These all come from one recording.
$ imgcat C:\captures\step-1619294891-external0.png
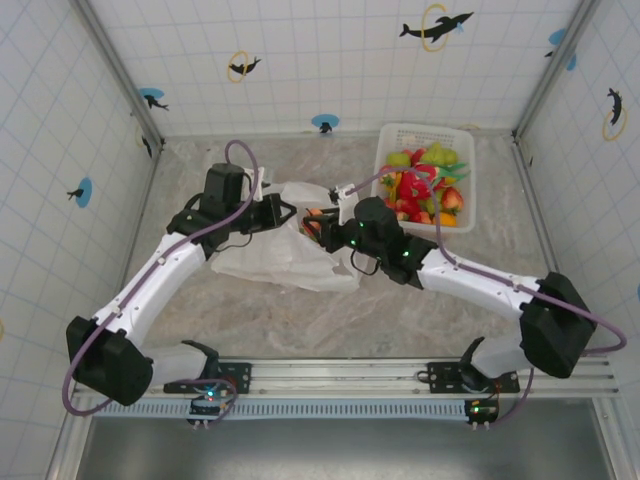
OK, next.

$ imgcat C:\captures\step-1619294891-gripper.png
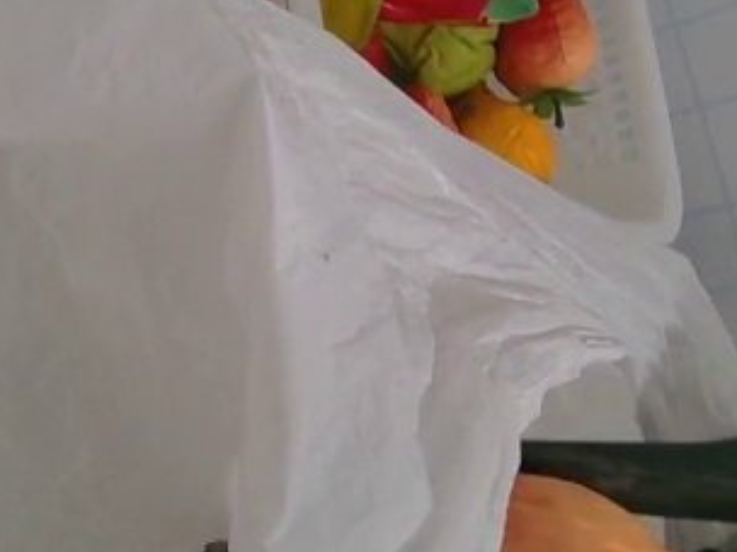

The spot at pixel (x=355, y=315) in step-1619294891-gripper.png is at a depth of 10.8 cm.
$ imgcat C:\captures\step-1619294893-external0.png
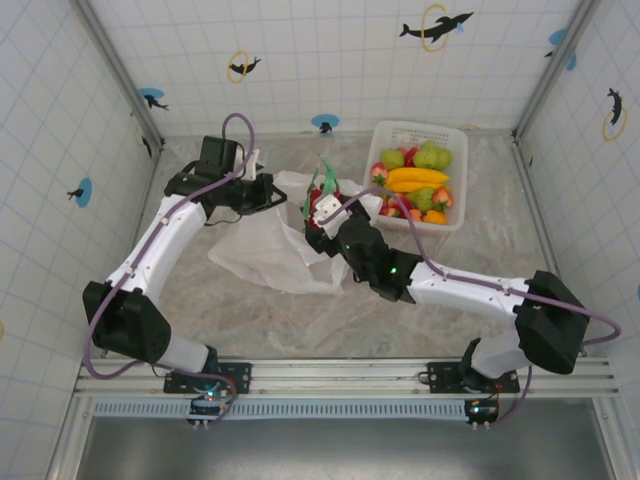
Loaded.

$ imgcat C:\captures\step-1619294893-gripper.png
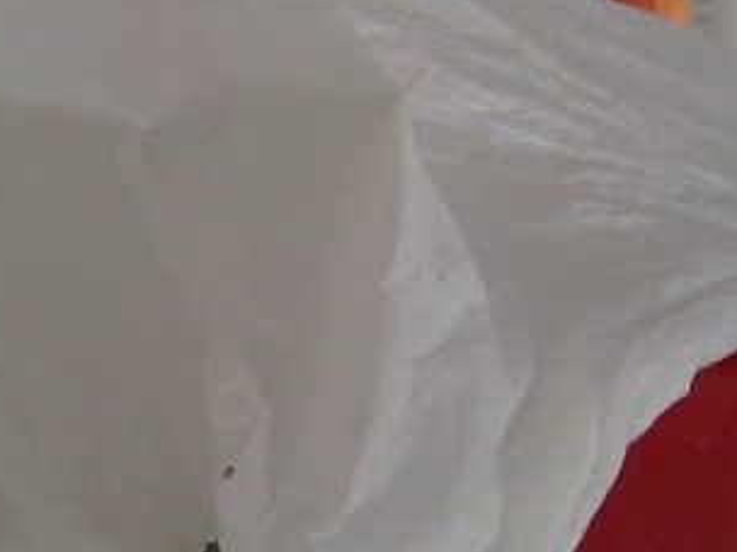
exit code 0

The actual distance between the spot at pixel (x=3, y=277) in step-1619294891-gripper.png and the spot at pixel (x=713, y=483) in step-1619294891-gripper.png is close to 18.4 cm.
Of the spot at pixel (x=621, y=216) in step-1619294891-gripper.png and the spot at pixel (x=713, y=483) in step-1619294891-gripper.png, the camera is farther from the spot at pixel (x=621, y=216) in step-1619294891-gripper.png.
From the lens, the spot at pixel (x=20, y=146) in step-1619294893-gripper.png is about 26.9 cm away.
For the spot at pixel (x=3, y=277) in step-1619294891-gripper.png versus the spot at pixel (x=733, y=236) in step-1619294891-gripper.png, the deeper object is the spot at pixel (x=733, y=236) in step-1619294891-gripper.png.
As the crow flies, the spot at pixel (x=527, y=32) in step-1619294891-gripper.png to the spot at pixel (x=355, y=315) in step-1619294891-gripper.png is 39.7 cm.
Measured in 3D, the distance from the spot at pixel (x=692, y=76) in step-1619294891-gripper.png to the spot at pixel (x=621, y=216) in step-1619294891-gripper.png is 33.1 cm.
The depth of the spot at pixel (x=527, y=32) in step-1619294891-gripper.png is 47.8 cm.
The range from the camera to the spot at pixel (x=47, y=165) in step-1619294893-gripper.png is 26.9 cm.
